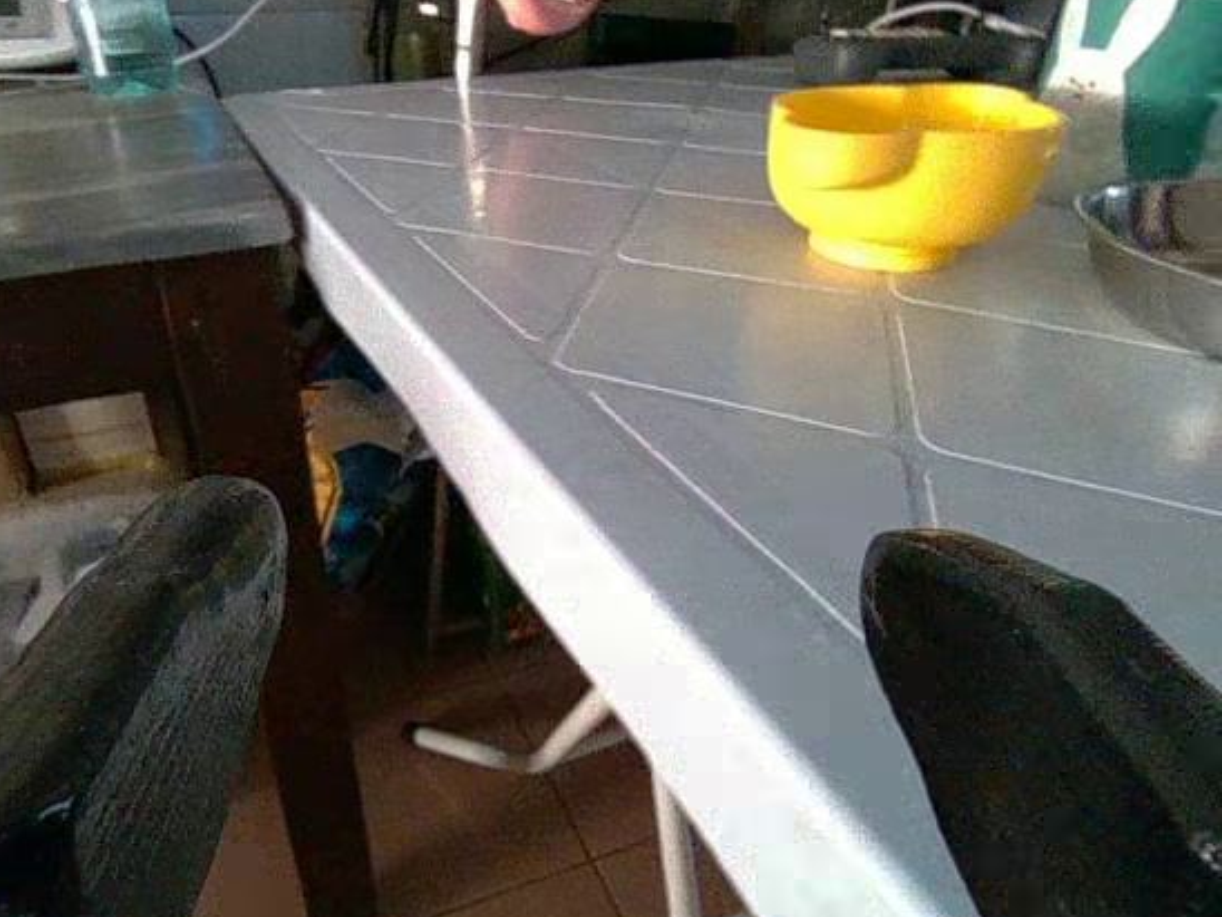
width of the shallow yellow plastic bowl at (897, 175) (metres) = 0.099
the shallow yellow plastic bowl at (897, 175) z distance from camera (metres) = 0.315
